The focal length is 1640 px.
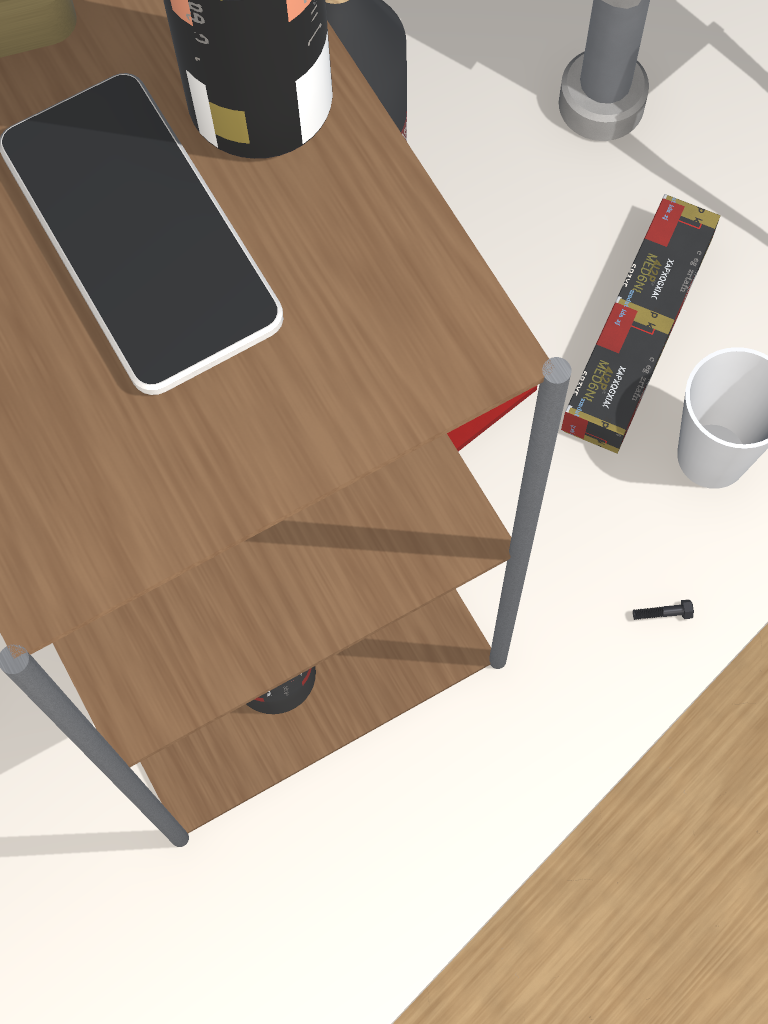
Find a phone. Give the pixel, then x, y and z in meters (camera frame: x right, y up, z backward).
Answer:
(140, 233), at (-0.106, 0.122, -0.716)

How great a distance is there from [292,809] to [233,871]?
0.058 metres

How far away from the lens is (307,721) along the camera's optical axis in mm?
1161

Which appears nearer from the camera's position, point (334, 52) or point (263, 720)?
point (334, 52)

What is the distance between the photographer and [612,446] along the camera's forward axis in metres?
1.221

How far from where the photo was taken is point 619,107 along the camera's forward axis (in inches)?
50.74

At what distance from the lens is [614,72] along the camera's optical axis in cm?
125.0

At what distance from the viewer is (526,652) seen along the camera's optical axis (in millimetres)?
1181

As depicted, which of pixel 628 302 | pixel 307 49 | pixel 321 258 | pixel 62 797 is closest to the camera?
pixel 307 49

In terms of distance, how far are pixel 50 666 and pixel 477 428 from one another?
0.359m

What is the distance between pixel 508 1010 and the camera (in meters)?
2.005

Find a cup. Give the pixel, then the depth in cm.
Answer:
(726, 414), 121.5 cm

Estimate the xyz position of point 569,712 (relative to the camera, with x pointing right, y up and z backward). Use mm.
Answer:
(132, -142, -1166)

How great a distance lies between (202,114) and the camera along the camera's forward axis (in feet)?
2.345

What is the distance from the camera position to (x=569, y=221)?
1296mm

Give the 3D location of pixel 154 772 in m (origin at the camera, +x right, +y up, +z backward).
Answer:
(-0.161, -0.183, -1.151)

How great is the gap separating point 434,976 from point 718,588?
34.3cm

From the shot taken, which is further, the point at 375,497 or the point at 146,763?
the point at 146,763

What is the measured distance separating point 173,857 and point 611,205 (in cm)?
60.4
